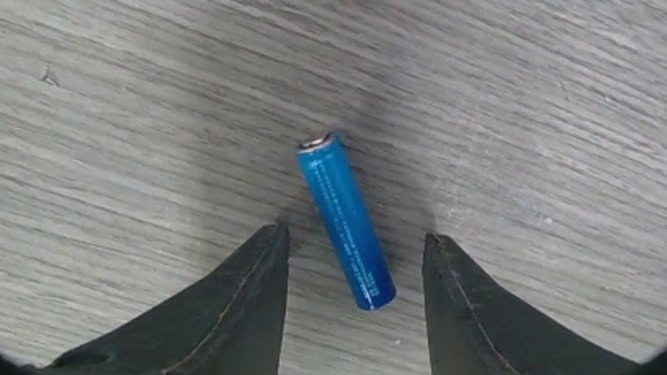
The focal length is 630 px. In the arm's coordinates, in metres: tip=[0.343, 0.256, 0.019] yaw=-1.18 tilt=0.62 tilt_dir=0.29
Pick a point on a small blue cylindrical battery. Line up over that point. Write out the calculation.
Small blue cylindrical battery: pixel (344, 223)
Where the gripper would land: (354, 244)
Error right in the picture ≈ -0.003 m
Error up in the picture ≈ 0.007 m
Picture right, in the arm's axes = (cos(yaw), sin(yaw)) = (cos(-1.18), sin(-1.18)) = (0.381, -0.925)
Picture up, in the arm's axes = (-sin(yaw), cos(yaw)) = (0.925, 0.381)
Move = error right × picture right + error up × picture up = -0.003 × (0.381, -0.925) + 0.007 × (0.925, 0.381) = (0.005, 0.005) m
Target = tip + move = (0.343, 0.256) + (0.005, 0.005) = (0.348, 0.261) m
Length of the move = √(0.005² + 0.005²) = 0.007 m
Already lined up (within 0.02 m)? 0.007 < 0.02, so yes
